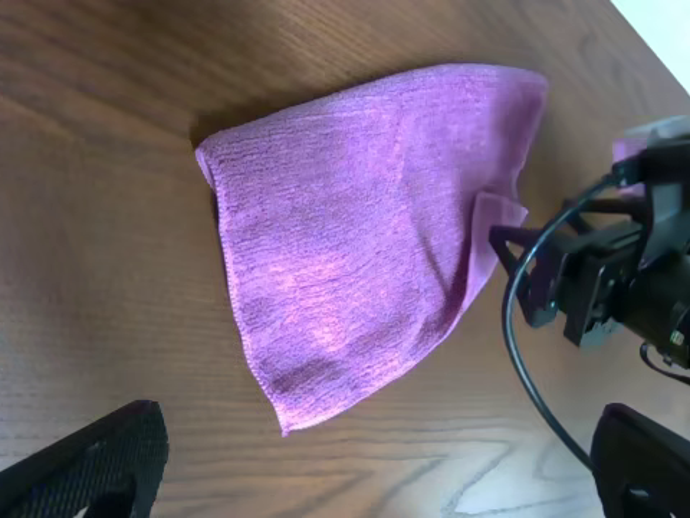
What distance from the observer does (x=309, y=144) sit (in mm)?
290

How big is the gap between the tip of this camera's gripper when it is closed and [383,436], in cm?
26.5

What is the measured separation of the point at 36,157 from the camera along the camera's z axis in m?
0.213

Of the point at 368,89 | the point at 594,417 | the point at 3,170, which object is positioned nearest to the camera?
the point at 3,170

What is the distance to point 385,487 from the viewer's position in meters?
0.343

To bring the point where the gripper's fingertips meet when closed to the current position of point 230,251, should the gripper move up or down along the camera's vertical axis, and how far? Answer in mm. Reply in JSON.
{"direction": "up", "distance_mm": 38}

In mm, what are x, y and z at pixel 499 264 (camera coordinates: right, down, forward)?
(144, 5, 427)

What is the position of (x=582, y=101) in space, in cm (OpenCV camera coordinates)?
(27.8, -18.4, 52.6)

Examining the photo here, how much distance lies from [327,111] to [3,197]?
0.175 meters

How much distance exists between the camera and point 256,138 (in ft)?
0.885

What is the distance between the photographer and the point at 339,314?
1.014 ft

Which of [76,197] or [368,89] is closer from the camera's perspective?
[76,197]

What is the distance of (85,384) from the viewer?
0.741 ft

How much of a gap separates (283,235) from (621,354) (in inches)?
21.25

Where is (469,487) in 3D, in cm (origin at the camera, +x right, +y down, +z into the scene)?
(11.0, 20.2, 40.4)

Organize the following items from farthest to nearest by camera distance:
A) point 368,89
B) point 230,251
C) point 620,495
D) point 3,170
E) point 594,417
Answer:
point 594,417, point 368,89, point 230,251, point 3,170, point 620,495

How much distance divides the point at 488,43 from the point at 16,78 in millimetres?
359

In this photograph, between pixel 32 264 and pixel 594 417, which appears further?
pixel 594 417

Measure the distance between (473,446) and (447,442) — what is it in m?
0.038

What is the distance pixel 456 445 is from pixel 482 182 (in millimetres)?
227

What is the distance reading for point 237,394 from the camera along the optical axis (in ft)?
0.893

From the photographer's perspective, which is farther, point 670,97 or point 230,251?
point 670,97

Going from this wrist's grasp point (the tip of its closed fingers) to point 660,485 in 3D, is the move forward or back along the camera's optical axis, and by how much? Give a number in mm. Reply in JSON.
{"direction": "back", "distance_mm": 25}

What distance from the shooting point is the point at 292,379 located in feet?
0.947

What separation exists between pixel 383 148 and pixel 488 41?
0.600 feet

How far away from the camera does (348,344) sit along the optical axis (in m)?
0.313

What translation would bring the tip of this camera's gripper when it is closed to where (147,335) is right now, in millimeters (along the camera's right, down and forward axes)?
(-105, 5, 147)
